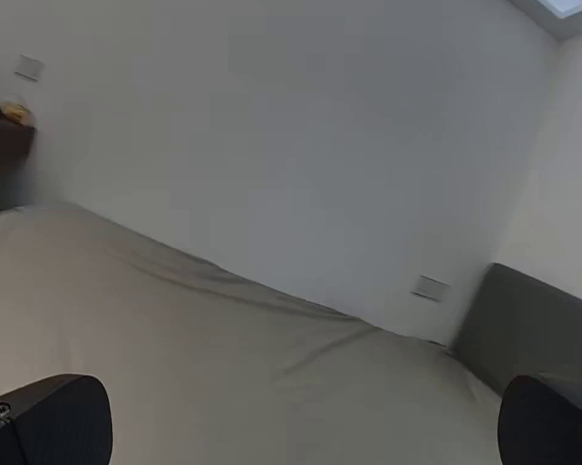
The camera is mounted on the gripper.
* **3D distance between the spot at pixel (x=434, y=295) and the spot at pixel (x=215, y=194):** 1.13 m
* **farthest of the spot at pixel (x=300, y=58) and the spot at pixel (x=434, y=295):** the spot at pixel (x=434, y=295)
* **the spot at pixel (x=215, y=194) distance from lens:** 1.40 m
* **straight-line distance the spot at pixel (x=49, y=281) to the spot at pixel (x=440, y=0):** 1.87 m
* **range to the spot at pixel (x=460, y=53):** 1.35 m
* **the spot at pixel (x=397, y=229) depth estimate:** 1.50 m
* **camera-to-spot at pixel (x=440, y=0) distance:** 1.29 m
